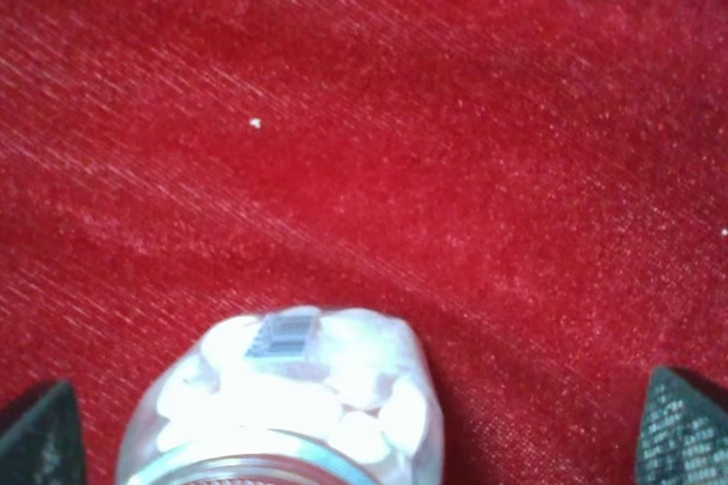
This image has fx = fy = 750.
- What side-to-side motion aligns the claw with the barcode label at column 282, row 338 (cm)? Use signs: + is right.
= -1.2
